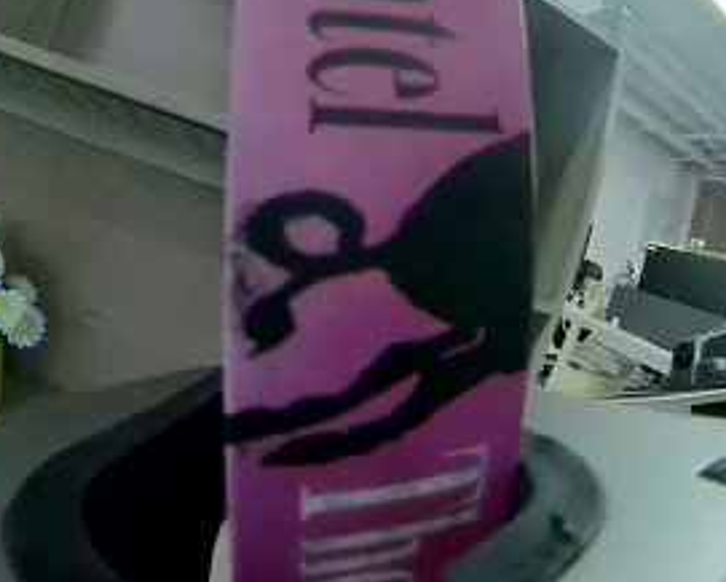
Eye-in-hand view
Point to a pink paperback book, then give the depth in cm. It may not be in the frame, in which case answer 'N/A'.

(373, 89), 5 centimeters

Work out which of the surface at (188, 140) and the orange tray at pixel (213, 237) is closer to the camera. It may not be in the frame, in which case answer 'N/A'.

N/A

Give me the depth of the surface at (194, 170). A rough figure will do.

Approx. 37 centimeters

